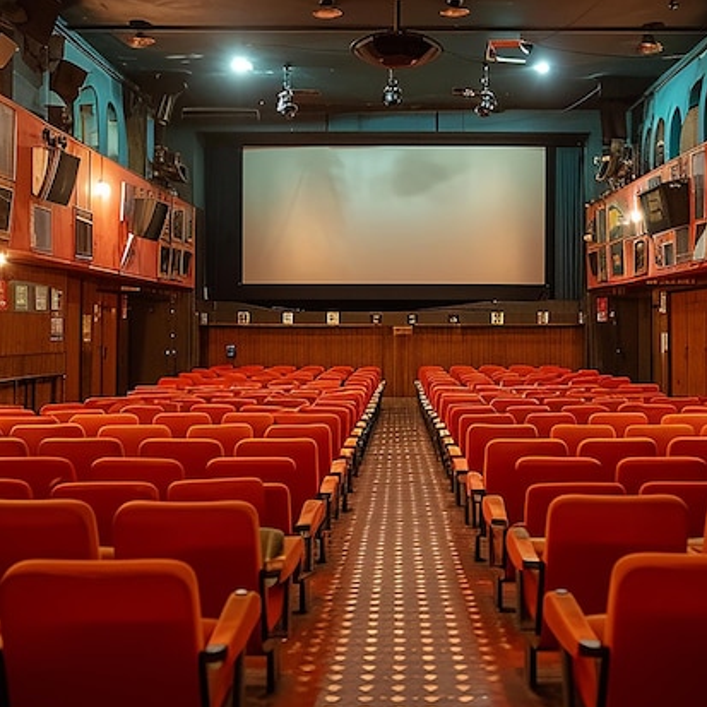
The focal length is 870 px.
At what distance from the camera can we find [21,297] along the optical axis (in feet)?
39.4

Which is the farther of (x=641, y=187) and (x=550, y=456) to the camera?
(x=641, y=187)

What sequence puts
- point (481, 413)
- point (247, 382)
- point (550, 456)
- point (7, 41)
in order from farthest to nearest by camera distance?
point (247, 382)
point (7, 41)
point (481, 413)
point (550, 456)

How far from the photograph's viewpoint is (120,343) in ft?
57.5

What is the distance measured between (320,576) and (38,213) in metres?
7.49

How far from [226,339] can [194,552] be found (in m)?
16.1

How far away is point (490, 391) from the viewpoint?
10.8m

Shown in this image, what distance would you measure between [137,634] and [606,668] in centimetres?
123

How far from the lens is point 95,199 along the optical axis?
42.6 feet

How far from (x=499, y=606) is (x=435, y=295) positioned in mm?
14220

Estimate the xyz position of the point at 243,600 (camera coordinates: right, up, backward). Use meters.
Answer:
(-0.34, -0.77, -2.72)

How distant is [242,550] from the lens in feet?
10.4

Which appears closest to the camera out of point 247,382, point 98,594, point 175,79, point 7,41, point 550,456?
point 98,594

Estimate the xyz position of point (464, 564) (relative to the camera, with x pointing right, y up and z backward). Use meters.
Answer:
(0.71, -1.33, -5.46)

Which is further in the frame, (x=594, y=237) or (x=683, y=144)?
(x=594, y=237)

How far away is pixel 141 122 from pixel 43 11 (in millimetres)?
5141

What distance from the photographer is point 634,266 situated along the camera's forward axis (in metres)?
14.8

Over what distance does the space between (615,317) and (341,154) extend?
6758mm

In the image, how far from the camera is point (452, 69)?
1528 cm

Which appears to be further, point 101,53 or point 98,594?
point 101,53

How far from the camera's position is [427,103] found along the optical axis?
17793mm

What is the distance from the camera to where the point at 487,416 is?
696 cm

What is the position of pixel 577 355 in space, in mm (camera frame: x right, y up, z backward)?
(4844, -38, -18489)
